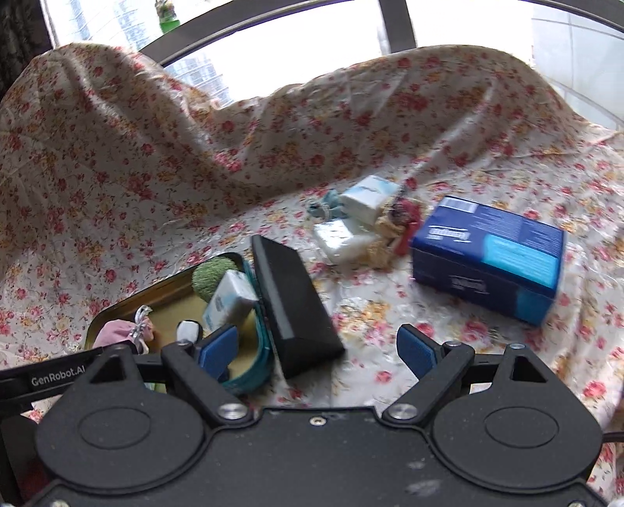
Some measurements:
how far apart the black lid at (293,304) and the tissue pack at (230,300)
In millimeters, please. About 69 mm, straight-line.
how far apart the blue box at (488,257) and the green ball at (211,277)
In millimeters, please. About 305 mm, straight-line.
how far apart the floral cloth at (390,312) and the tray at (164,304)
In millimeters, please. About 327 mm, straight-line.
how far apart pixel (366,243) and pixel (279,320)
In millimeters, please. About 147 mm, straight-line.
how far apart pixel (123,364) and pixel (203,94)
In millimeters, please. About 638 mm, straight-line.
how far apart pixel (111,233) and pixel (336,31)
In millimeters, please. About 715 mm, straight-line.
